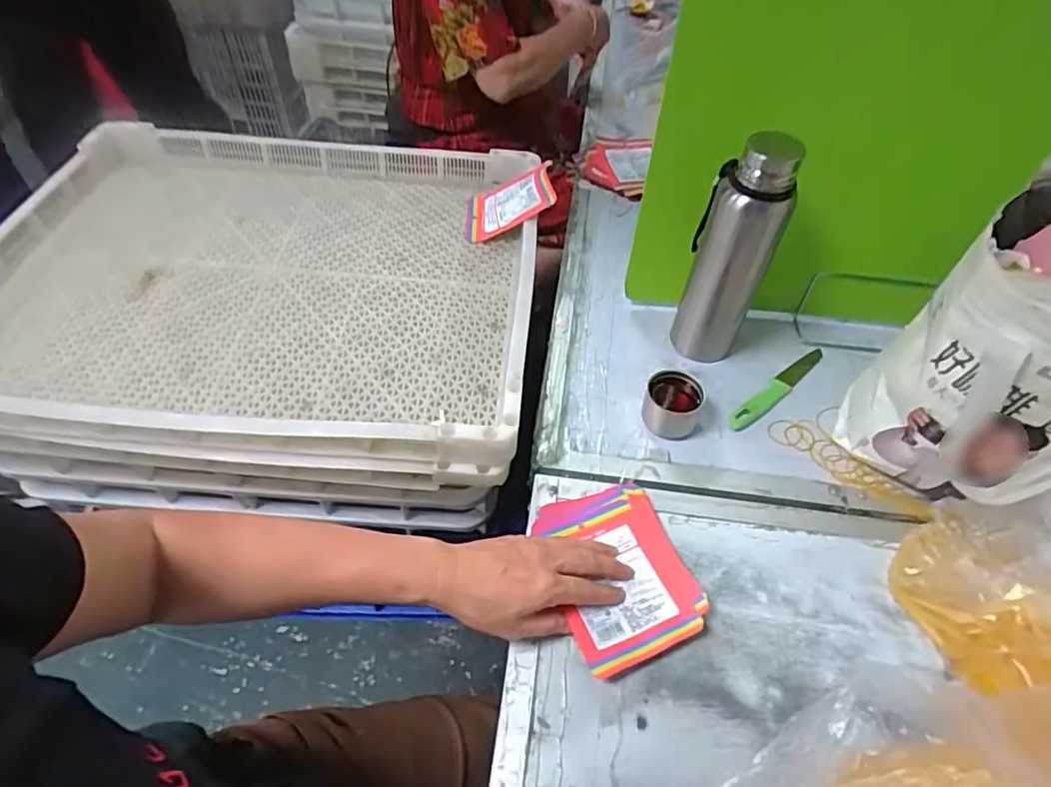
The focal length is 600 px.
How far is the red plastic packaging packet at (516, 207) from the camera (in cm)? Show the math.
Edges: (465, 229), (552, 185)
Actual span ≈ 13.7 cm
Apparent span = √((552 - 465)² + (229 - 185)²) = 97 px
Depth = focal length × actual span / apparent span = 600 × 13.7 / 97 = 84.7 cm
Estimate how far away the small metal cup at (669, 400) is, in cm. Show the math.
Edges: (673, 370), (673, 440)
Actual span ≈ 7.7 cm
Apparent span = 440 - 370 = 70 px
Depth = focal length × actual span / apparent span = 600 × 7.7 / 70 = 66.0 cm
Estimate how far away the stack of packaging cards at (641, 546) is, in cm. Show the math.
Edges: (579, 497), (656, 656)
Actual span ≈ 16.2 cm
Apparent span = √((656 - 579)² + (656 - 497)²) = 177 px
Depth = focal length × actual span / apparent span = 600 × 16.2 / 177 = 54.9 cm
